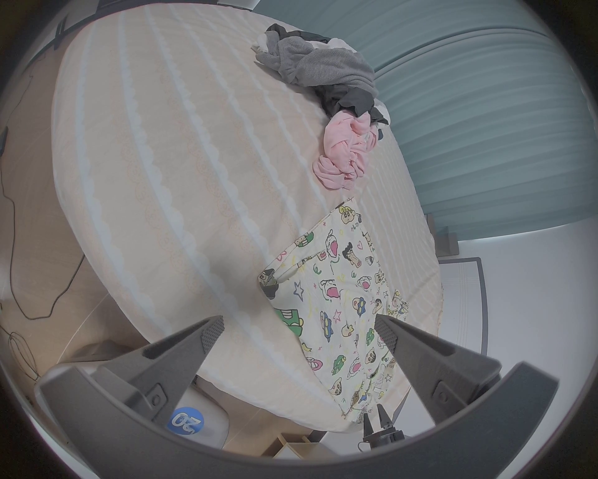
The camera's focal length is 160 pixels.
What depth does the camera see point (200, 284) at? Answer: 16 cm
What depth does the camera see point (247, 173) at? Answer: 21 cm
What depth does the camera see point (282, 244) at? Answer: 23 cm
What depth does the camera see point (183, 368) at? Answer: 5 cm
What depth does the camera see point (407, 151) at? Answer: 112 cm
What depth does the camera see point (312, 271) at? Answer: 25 cm
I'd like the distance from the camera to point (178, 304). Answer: 14 cm
